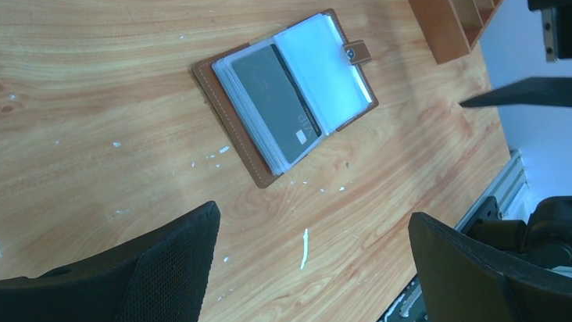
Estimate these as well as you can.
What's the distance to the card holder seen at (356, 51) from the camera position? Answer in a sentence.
From where the picture was taken, the card holder seen at (356, 51) is about 31.7 centimeters away.
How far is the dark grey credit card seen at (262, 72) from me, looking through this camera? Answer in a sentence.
The distance from the camera to the dark grey credit card seen at (262, 72) is 25.8 centimeters.
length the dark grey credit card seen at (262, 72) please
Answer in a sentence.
Tip to tip, the dark grey credit card seen at (262, 72) measures about 8.6 centimeters.
